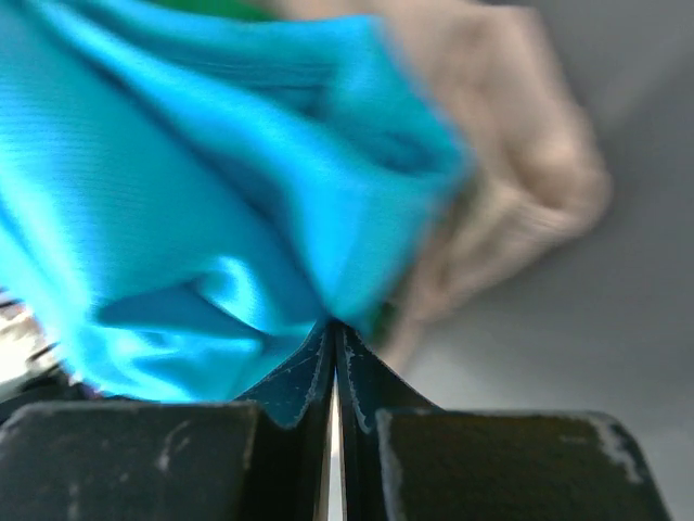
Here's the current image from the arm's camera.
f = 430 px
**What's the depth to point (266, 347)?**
Somewhere near 0.121 m.

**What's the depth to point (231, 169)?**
Somewhere near 0.104 m.

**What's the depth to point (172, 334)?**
Somewhere near 0.113 m.

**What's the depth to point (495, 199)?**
Somewhere near 0.101 m.

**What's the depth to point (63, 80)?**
Somewhere near 0.091 m.

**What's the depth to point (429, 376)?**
Somewhere near 0.149 m.

